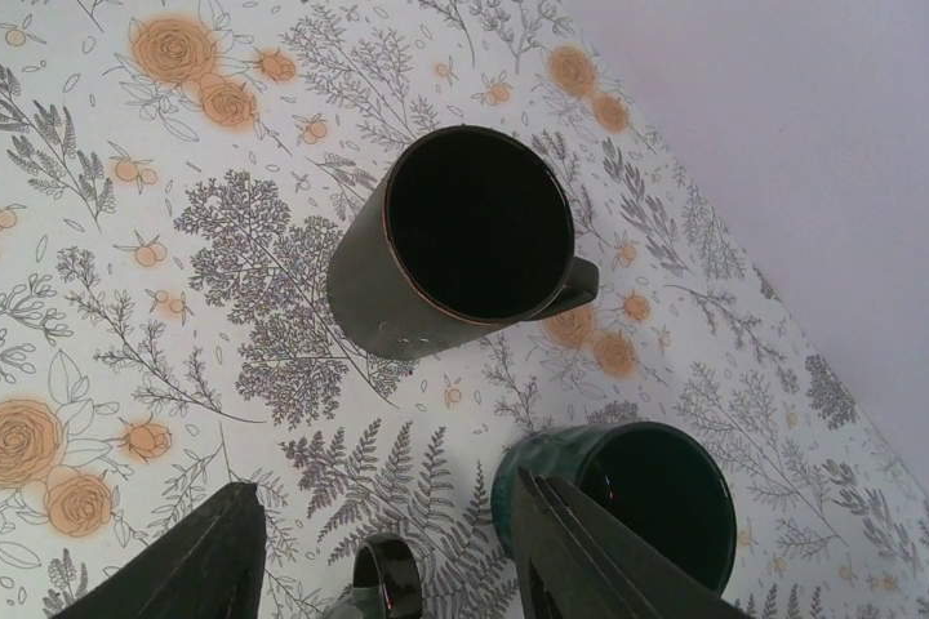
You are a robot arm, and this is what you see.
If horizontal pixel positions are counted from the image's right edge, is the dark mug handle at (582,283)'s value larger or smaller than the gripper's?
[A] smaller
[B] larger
[A]
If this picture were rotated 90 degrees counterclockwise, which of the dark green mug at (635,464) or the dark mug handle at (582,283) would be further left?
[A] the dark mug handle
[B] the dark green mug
[A]
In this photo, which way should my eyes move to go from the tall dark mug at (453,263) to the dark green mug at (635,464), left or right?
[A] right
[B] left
[A]
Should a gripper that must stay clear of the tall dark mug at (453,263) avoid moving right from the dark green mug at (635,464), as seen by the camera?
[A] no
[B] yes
[A]
